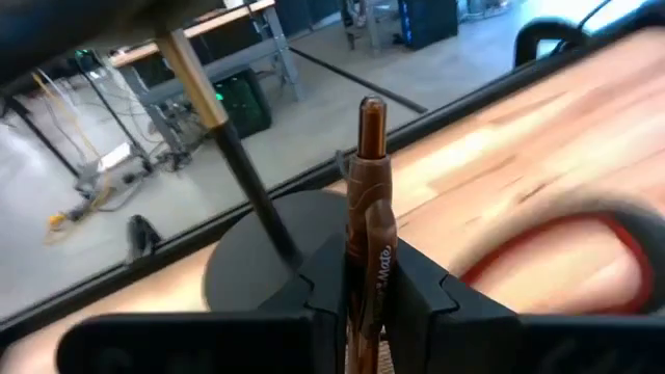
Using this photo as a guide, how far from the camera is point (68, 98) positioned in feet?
9.83

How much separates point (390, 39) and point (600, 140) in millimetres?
3482

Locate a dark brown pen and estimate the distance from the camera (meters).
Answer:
(370, 208), 0.080 meters

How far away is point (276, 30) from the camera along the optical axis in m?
2.60

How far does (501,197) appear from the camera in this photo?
0.29 metres

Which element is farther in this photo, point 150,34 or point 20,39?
point 150,34

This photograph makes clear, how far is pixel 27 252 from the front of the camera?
2255mm

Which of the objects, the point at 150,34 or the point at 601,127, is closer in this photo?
the point at 150,34

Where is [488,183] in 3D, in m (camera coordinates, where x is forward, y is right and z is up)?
(0.309, 0.142, 0.006)

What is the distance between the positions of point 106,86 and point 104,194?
101.5 centimetres

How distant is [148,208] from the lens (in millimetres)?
2267

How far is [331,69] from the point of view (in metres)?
3.44

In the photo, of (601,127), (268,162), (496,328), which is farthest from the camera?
(268,162)

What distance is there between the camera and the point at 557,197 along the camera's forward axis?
27.4 cm

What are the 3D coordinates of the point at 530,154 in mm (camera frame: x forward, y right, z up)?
(324, 190, 35)

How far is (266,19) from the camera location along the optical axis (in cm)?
251.1

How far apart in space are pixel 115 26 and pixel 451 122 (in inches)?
13.93

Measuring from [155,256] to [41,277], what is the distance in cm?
231.3
